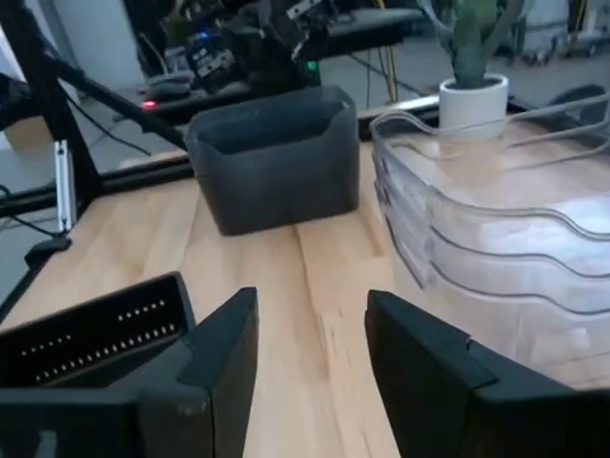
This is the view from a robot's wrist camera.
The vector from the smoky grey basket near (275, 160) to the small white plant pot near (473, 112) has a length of 317 millimetres.
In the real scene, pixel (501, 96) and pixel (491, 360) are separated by 605 millimetres, point to point.
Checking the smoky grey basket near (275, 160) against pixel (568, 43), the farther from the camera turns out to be pixel (568, 43).
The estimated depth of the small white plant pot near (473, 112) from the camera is 591 millimetres.
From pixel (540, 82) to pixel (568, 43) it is 761 millimetres.
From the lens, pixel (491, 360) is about 69 millimetres away.
